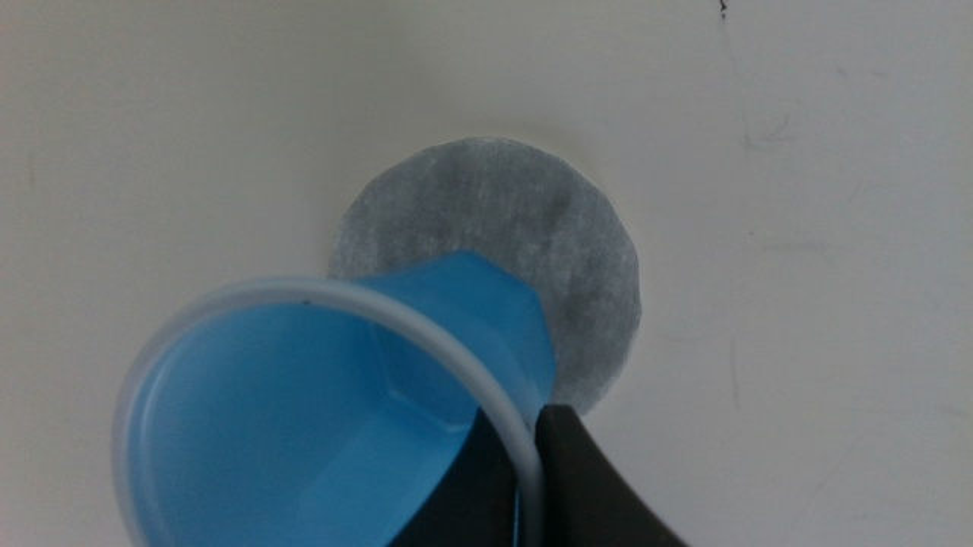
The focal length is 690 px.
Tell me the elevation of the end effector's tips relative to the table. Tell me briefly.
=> The tool tip's height over the table is 78mm.
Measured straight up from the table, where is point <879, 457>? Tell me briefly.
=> Relative to the table, the height of point <879, 457> is 0mm.
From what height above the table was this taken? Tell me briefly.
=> The camera is 192mm above the table.
